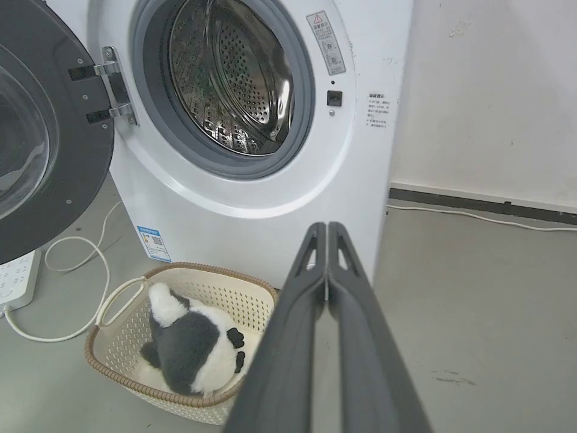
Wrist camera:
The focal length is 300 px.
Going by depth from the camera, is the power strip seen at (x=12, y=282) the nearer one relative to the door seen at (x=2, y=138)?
Nope
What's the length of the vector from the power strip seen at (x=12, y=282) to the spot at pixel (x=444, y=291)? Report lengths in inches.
44.5 in
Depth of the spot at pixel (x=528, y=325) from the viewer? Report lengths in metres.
0.614 m
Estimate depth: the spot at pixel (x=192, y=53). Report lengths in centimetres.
63.4 cm
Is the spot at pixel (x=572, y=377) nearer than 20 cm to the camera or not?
Nope
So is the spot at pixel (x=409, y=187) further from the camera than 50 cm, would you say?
Yep
